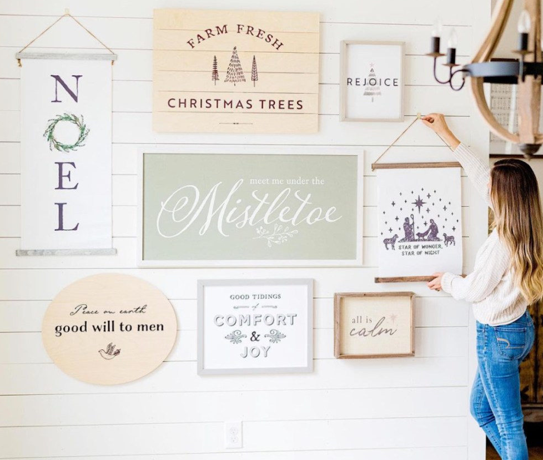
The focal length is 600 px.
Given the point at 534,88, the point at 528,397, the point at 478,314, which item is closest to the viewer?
the point at 534,88

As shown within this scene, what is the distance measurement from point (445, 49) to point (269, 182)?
84 cm

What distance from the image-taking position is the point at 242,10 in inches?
87.0

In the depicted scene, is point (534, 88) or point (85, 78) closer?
point (534, 88)

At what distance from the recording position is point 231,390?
2274 millimetres

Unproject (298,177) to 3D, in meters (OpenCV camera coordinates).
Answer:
(0.10, -0.20, 2.25)

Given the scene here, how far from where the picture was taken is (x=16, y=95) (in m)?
2.17

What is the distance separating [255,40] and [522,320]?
4.55 ft

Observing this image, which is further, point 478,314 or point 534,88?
point 478,314

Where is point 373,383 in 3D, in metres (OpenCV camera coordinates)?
(0.39, 0.59, 2.31)

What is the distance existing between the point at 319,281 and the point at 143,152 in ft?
2.67

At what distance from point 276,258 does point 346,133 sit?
1.77ft

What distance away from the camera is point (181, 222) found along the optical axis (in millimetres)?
2224

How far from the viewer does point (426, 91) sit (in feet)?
7.47

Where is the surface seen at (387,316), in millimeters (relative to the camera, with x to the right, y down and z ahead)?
(439, 327, 2276)

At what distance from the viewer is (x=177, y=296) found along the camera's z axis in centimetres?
224

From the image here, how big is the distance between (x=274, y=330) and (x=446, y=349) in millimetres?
677

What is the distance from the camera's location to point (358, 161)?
2.26 meters

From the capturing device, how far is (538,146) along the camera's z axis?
4.26 feet

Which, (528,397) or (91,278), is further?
(528,397)

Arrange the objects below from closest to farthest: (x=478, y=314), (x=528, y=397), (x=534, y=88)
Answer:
(x=534, y=88) < (x=478, y=314) < (x=528, y=397)

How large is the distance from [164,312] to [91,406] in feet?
1.45

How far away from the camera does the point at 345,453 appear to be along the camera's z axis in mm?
2319
